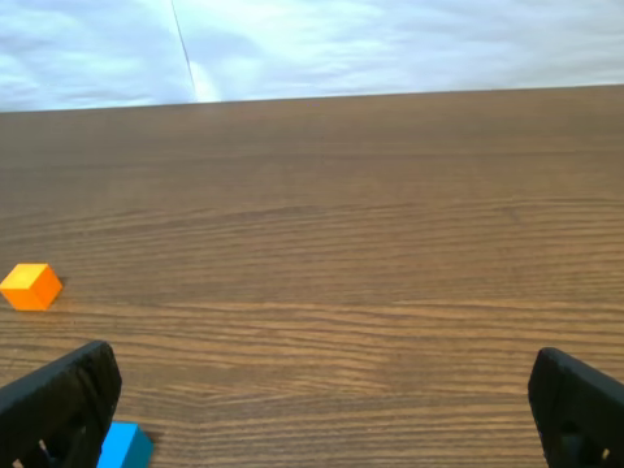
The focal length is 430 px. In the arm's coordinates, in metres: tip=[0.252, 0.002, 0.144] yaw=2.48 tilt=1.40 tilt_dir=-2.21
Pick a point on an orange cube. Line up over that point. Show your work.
Orange cube: pixel (31, 286)
Where the gripper would land: below the picture
Offset right in the picture ≈ -0.235 m
Offset up in the picture ≈ 0.164 m
Picture right, in the arm's axes = (cos(yaw), sin(yaw)) = (cos(2.48), sin(2.48)) = (-0.789, 0.614)
Picture up, in the arm's axes = (-sin(yaw), cos(yaw)) = (-0.614, -0.789)
Move = offset right · picture right + offset up · picture up = -0.235 · (-0.789, 0.614) + 0.164 · (-0.614, -0.789) = (0.085, -0.274) m
Target = tip + move = (0.252, 0.002) + (0.085, -0.274) = (0.337, -0.272) m
Distance to move = √(0.085² + (-0.274)²) = 0.287 m
Already lined up (within 0.02 m)? 0.287 ≥ 0.02, so no
